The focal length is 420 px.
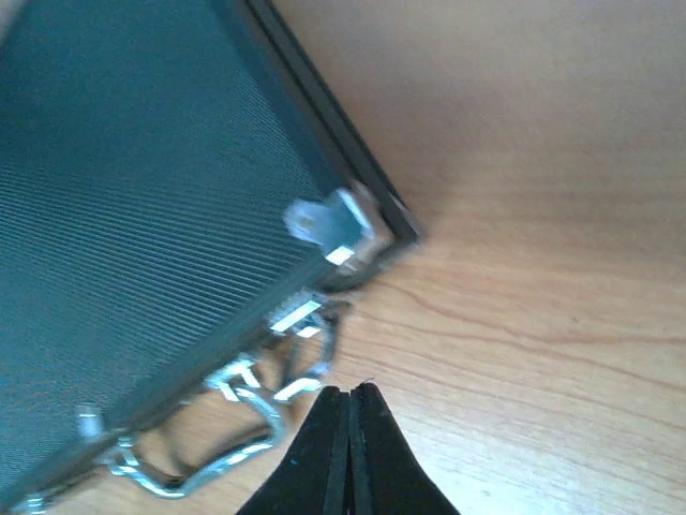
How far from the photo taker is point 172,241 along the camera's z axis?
0.503 feet

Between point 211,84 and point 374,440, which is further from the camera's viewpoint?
point 211,84

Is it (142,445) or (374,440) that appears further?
(142,445)

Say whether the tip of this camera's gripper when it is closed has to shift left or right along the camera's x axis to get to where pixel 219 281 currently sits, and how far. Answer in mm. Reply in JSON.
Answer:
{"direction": "left", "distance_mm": 44}

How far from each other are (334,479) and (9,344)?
22.1cm

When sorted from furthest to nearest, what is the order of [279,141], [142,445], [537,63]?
[142,445] → [537,63] → [279,141]

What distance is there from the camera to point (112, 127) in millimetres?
171

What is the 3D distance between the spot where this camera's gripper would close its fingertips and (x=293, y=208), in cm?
6.2

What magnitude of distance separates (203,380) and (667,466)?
17.2cm

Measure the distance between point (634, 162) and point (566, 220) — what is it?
2.8cm

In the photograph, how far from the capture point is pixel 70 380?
181 millimetres

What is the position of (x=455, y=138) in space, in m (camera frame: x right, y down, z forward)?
(0.045, -0.048, 0.170)

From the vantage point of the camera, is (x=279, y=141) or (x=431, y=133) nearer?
(x=279, y=141)

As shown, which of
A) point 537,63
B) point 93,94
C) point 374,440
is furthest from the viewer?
point 93,94

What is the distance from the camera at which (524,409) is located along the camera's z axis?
0.158 m

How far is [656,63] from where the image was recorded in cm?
13.9

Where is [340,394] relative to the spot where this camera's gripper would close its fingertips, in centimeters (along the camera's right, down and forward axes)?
(-0.2, -0.6, -1.2)

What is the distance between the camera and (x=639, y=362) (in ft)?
0.464

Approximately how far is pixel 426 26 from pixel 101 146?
5.72 inches

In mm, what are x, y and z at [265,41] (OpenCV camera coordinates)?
(-26, -72, 140)

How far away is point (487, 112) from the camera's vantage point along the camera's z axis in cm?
16.4

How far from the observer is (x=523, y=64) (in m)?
0.158

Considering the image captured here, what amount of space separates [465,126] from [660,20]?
6.9 centimetres

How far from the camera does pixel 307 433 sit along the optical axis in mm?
67

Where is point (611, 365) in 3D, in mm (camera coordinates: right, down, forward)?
(93, 38, 145)

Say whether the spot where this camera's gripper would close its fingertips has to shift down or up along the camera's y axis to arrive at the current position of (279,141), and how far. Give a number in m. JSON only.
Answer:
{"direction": "up", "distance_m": 0.070}

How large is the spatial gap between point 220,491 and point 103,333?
0.370ft
